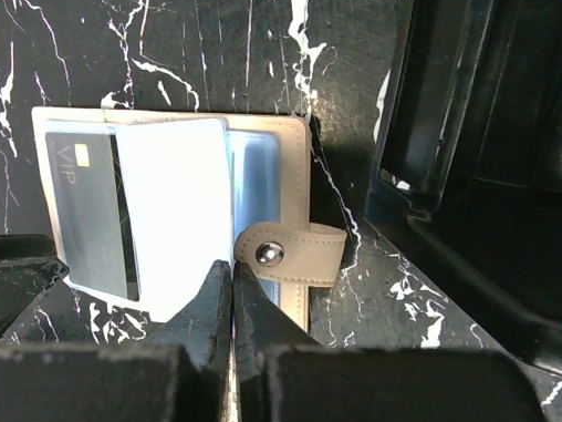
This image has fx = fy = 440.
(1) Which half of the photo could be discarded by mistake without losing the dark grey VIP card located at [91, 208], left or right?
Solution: Right.
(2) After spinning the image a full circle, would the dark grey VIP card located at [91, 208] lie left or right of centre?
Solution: Left.
